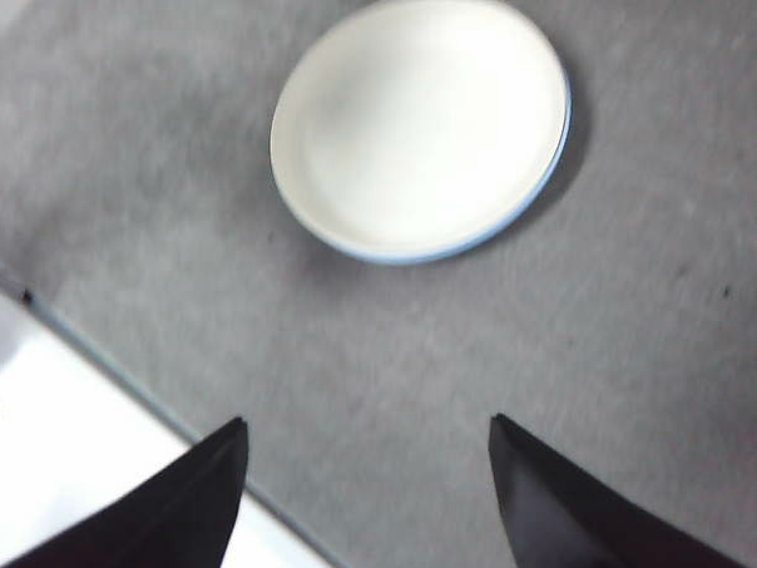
Input: Lateral offset direction of the white plate at column 421, row 119 relative to the TCP: left or right? Tell me briefly.
Output: Right!
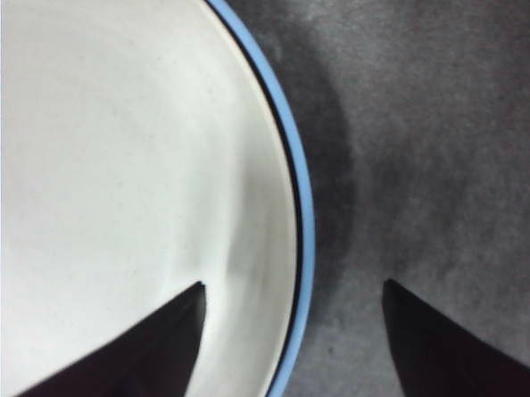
Input: Lateral offset direction of the white plate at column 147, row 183 relative to the TCP: left or right? Tell me briefly.
Output: Left!
